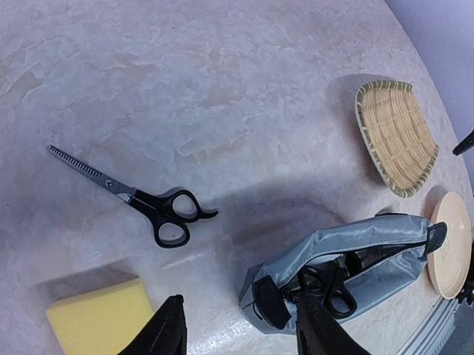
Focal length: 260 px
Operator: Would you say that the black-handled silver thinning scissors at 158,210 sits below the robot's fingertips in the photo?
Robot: No.
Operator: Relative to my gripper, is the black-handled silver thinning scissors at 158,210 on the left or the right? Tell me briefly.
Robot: left
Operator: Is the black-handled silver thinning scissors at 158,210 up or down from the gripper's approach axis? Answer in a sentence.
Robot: Move the gripper down.
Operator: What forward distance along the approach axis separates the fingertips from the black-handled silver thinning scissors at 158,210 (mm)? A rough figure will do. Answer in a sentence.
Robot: It's 121 millimetres.
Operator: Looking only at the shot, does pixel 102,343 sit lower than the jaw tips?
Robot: Yes.
